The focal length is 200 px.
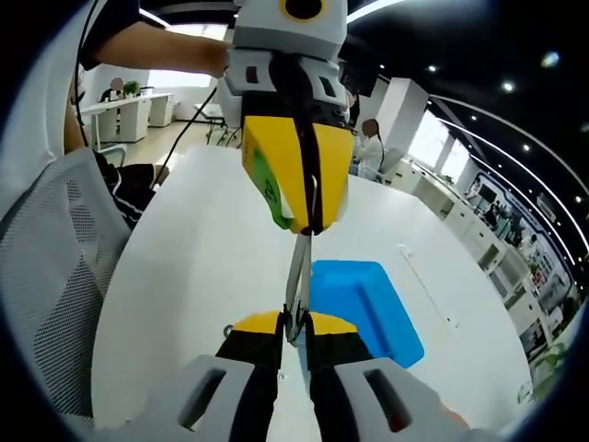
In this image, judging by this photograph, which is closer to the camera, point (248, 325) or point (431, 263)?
point (248, 325)

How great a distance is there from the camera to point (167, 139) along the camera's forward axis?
2.402 m

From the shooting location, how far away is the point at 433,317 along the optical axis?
288mm

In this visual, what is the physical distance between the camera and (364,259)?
1.216ft

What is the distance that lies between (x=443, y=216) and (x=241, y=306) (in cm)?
373.0

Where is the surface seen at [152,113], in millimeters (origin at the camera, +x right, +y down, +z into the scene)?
(-2792, -2163, 2531)

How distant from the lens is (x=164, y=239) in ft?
0.811

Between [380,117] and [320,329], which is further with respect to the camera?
[380,117]

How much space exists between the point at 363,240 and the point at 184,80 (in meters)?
4.612

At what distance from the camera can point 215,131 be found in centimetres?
306.7

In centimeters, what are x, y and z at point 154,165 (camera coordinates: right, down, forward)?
(-73.2, -30.9, 77.3)

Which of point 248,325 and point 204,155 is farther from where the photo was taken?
point 204,155

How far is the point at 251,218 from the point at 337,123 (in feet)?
0.962

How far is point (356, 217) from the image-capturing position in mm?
502

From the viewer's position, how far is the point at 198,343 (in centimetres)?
16.0

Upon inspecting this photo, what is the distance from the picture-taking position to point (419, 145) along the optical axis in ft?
13.149

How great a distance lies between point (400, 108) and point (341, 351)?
439.0 centimetres
